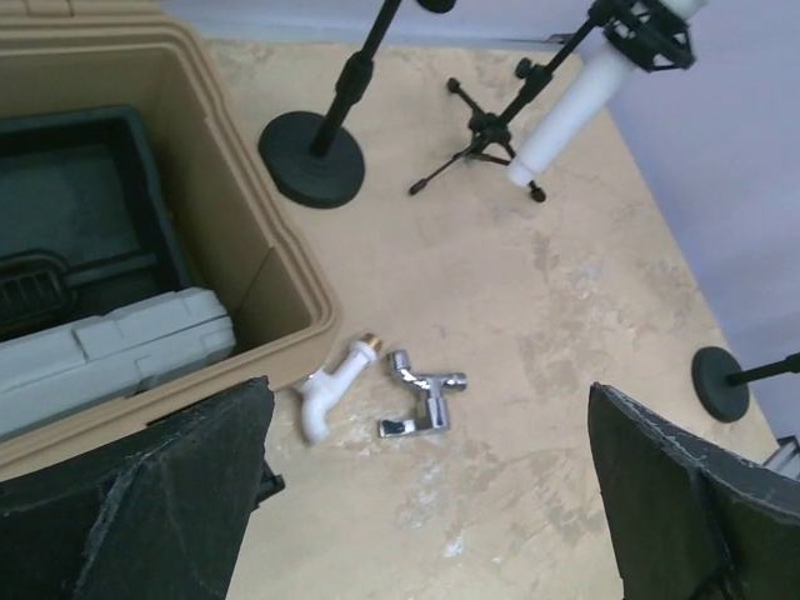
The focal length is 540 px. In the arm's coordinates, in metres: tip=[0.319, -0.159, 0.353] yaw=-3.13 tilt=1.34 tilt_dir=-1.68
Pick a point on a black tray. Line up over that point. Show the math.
Black tray: pixel (51, 246)
Spot straight below the gripper: (238, 509)
Offset right in the image: about -0.160 m
Offset up in the image: about 0.152 m
Image right, in the arm's axes = (cos(yaw), sin(yaw)) = (cos(-3.13), sin(-3.13)) = (-1.000, -0.012)
Image up, in the arm's axes = (-sin(yaw), cos(yaw)) = (0.012, -1.000)
Move = offset right * image right + offset up * image up = -0.160 * (-1.000, -0.012) + 0.152 * (0.012, -1.000) = (0.162, -0.150) m
New position = tip + move = (0.319, -0.159) + (0.162, -0.150) = (0.481, -0.309) m
Distance to move = sqrt(0.162^2 + (-0.150)^2) = 0.221 m
Lined up already (within 0.02 m)? 0.221 >= 0.02, so no
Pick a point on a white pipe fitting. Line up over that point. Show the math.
White pipe fitting: pixel (324, 386)
Spot straight below the gripper: (238, 509)
Offset right in the image: about 0.047 m
Offset up in the image: about 0.099 m
Image right, in the arm's axes = (cos(yaw), sin(yaw)) = (cos(-3.13), sin(-3.13)) = (-1.000, -0.012)
Image up, in the arm's axes = (-sin(yaw), cos(yaw)) = (0.012, -1.000)
Move = offset right * image right + offset up * image up = 0.047 * (-1.000, -0.012) + 0.099 * (0.012, -1.000) = (-0.046, -0.100) m
New position = tip + move = (0.319, -0.159) + (-0.046, -0.100) = (0.273, -0.259) m
Distance to move = sqrt((-0.046)^2 + (-0.100)^2) = 0.110 m
Lined up already (within 0.02 m)? 0.110 >= 0.02, so no
